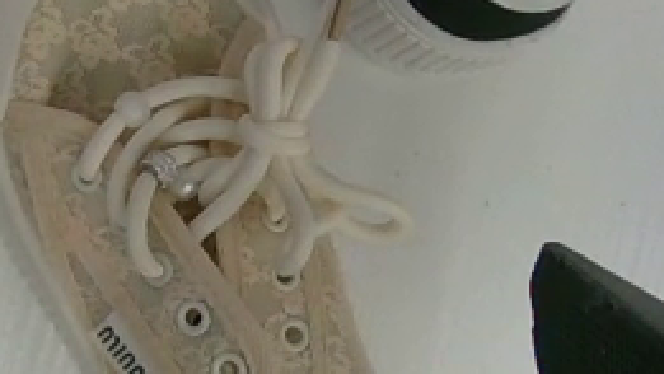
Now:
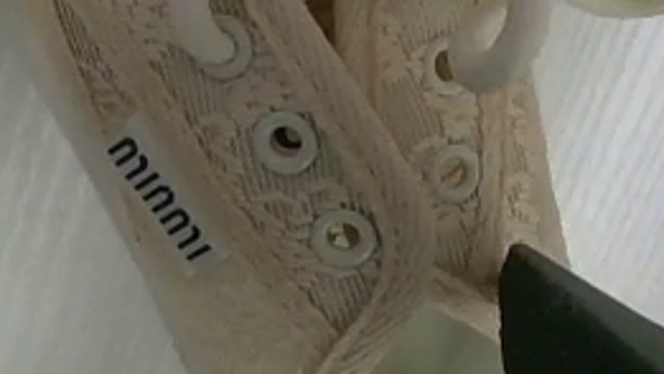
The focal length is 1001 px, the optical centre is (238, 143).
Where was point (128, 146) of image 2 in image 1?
[108, 331]
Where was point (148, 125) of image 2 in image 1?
[119, 318]
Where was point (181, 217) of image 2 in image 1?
[139, 370]
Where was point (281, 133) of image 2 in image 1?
[190, 312]
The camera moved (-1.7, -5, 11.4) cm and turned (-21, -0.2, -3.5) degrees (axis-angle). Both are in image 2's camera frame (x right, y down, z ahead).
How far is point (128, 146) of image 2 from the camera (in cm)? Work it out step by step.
In image 1: (108, 331)
Lens distortion: small
Corrected for the turn = (108, 331) rotated by (21, 0.2, 3.5) degrees = (112, -48)
Shift in y = -48 - 146 = -194 px
Pixels from centre = -48 - 143 = -191 px
Depth = (focal length × move down - pixels from centre × move ahead) / shift = (1001 × (-5) - (-191) × 11.4) / (-194) = (-5005 - (-2177.4)) / (-194) = -2827.6 / (-194) = 14.6 cm
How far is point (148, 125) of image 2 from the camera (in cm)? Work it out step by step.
In image 1: (119, 318)
Lens distortion: small
Corrected for the turn = (119, 318) rotated by (21, 0.2, 3.5) degrees = (123, -60)
Shift in y = -60 - 125 = -185 px
Pixels from centre = -60 - 143 = -203 px
Depth = (focal length × move down - pixels from centre × move ahead) / shift = (1001 × (-5) - (-203) × 11.4) / (-185) = (-5005 - (-2314.2)) / (-185) = -2690.8 / (-185) = 14.5 cm
